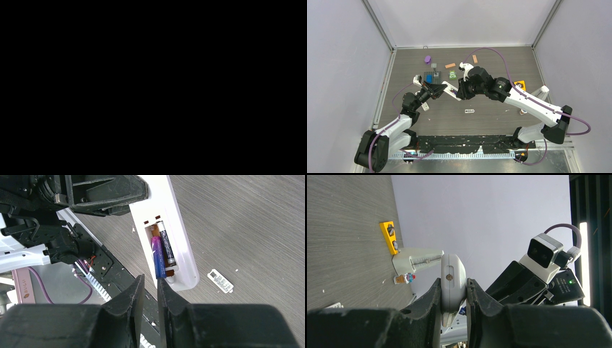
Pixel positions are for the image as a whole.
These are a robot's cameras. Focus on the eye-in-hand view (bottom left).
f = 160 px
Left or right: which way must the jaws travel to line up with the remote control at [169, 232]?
Right
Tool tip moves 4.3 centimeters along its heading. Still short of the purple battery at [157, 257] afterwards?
No
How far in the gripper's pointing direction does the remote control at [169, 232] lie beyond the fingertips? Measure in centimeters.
4 centimeters
